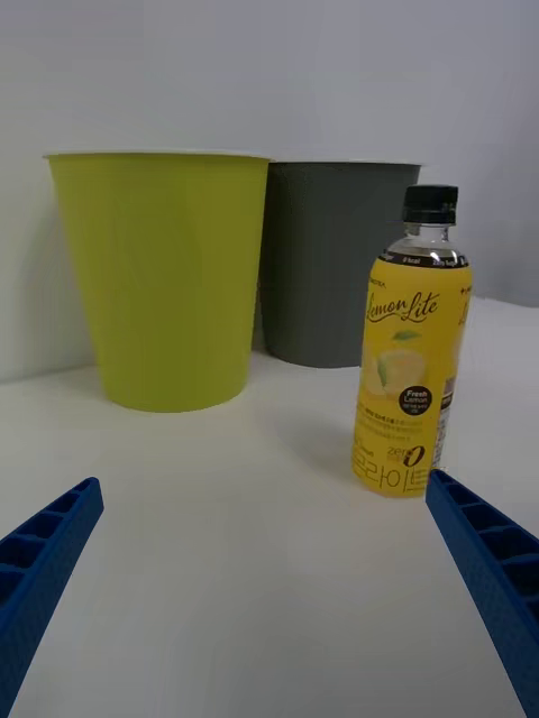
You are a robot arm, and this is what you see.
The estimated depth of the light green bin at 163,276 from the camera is 36.9 cm.
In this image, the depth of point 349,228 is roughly 45.8 cm.
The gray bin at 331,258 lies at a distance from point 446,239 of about 21.6 cm.
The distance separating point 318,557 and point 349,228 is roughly 32.9 cm.
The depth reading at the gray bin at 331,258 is 47.5 cm.
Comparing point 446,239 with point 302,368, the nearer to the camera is point 446,239.
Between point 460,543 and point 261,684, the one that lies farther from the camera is point 261,684.
